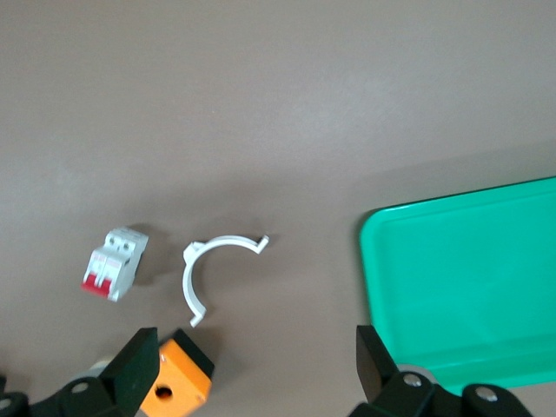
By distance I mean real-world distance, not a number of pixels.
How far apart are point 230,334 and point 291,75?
0.347 metres

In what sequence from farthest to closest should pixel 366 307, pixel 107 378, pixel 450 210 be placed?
pixel 366 307
pixel 450 210
pixel 107 378

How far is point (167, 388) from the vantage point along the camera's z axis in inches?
16.53

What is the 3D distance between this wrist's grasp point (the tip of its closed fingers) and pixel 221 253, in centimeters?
28.4

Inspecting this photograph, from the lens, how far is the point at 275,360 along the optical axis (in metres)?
0.466

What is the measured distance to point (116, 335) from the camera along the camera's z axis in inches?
18.28

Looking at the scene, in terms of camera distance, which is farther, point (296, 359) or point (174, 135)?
point (296, 359)

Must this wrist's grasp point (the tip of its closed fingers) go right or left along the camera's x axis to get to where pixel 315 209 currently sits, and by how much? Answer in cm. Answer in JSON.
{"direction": "right", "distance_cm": 5.6}

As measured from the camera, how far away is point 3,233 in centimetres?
44.1

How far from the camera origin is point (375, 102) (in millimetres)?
402

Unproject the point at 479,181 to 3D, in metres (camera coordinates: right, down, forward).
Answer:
(0.249, -0.036, 0.416)

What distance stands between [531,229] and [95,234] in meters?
0.562

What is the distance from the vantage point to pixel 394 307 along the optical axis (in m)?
0.445

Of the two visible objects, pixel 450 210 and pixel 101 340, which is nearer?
pixel 450 210

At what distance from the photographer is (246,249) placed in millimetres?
439

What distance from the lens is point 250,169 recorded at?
42.0 centimetres

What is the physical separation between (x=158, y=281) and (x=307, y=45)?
1.160 feet

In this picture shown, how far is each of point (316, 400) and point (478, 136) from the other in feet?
1.354

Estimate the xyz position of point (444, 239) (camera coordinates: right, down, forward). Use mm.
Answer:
(210, 38, 428)

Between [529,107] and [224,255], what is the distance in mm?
417

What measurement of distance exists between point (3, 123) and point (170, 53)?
23.0cm

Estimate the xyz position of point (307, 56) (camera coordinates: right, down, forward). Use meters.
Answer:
(0.032, -0.181, 0.394)

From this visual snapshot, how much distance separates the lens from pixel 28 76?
0.405m

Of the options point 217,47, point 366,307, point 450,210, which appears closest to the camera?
point 217,47

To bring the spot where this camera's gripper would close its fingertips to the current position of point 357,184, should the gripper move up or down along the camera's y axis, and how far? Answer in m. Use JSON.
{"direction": "up", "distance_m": 0.091}

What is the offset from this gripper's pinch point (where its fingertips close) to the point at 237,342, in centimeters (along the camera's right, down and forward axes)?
(-4.8, 12.4, 29.8)

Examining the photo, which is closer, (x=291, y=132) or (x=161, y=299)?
(x=291, y=132)
